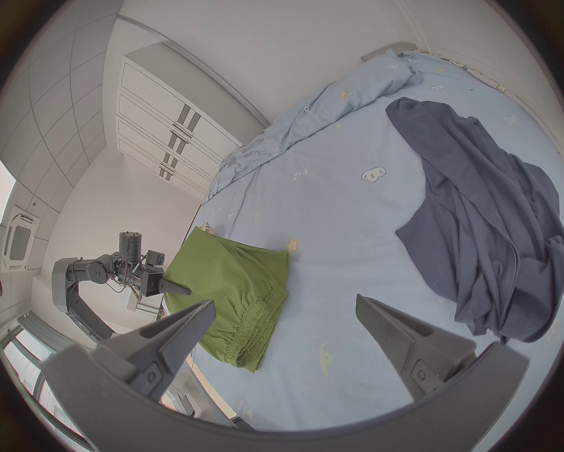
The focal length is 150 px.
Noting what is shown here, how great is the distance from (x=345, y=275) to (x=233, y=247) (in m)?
0.211

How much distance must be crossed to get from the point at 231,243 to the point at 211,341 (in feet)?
0.661

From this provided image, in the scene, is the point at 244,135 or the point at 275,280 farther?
the point at 244,135

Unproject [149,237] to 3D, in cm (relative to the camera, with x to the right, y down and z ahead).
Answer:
(-231.4, 18.2, 215.3)

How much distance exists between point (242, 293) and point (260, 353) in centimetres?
13.3

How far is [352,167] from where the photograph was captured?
330mm

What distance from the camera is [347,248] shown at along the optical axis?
253 millimetres

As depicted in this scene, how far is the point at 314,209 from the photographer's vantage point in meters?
0.352

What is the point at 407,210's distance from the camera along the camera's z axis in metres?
0.205

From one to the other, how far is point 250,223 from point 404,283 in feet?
1.529

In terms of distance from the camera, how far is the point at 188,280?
0.270 m

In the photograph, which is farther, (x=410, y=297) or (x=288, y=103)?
(x=288, y=103)

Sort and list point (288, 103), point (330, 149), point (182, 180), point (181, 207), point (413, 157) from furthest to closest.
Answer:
point (181, 207), point (182, 180), point (288, 103), point (330, 149), point (413, 157)

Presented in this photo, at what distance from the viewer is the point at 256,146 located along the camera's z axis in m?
0.764

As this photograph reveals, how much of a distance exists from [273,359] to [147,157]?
2.601m

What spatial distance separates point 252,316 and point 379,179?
354 mm

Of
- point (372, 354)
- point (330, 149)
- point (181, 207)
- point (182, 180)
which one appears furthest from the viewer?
point (181, 207)

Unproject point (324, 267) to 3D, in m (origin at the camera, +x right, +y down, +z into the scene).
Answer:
(0.079, 0.073, 0.267)

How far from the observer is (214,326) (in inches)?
9.60

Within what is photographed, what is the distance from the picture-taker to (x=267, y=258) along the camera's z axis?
30.5 centimetres

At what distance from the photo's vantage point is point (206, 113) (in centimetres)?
103.5

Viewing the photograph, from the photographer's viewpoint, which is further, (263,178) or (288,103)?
(288,103)

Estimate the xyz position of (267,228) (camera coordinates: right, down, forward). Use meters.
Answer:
(-0.040, 0.006, 0.444)
